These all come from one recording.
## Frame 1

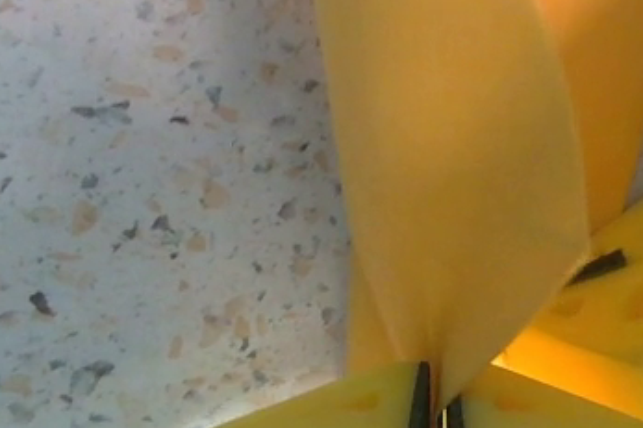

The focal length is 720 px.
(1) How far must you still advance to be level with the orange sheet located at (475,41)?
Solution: Projected onto the approach axis, the distance from the fingertips to the orange sheet located at (475,41) comes to 3 centimetres.
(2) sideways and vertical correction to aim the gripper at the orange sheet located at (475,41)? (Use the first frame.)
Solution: The horizontal and vertical correction to target the orange sheet located at (475,41) is 0 centimetres right and 4 centimetres up.
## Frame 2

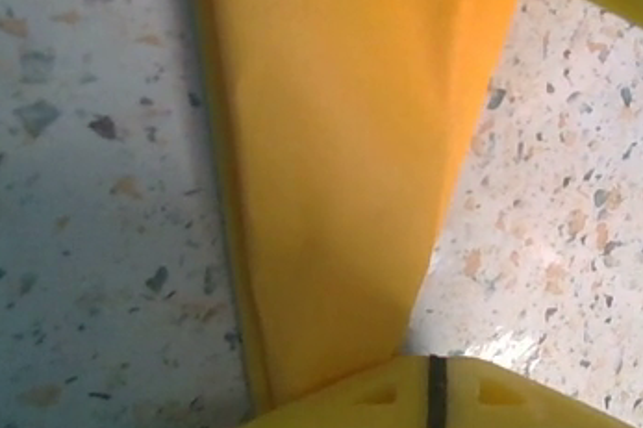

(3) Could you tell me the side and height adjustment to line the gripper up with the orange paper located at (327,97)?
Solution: Pointing the fingers straight at the orange paper located at (327,97) calls for a shift of 1 centimetre left and 4 centimetres up.
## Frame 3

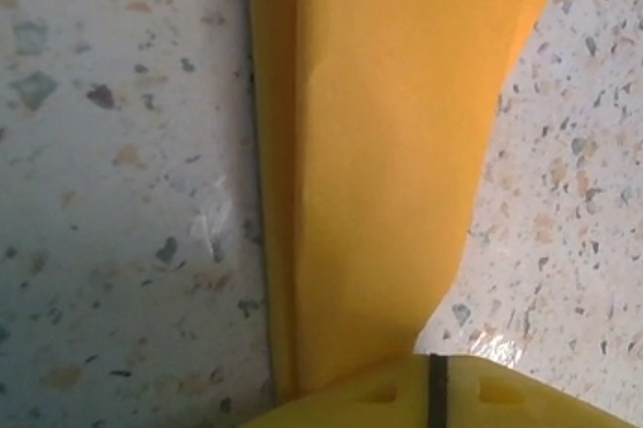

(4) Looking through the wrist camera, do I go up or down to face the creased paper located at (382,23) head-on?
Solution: Per the wrist feed, pointing the jaws at the creased paper located at (382,23) needs a move up.
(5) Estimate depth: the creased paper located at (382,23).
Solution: The depth at the creased paper located at (382,23) is 8 centimetres.
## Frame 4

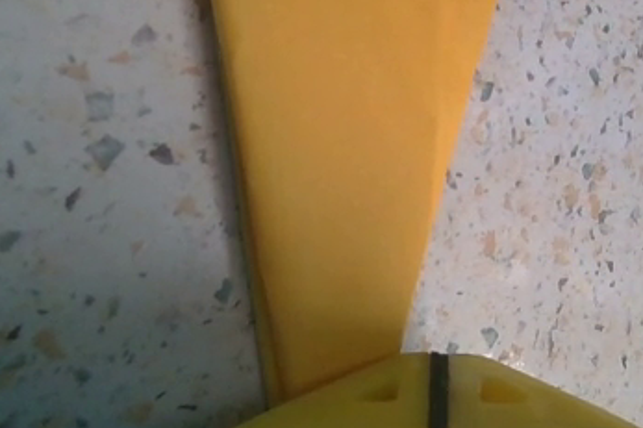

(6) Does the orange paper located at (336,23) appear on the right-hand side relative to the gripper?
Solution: no
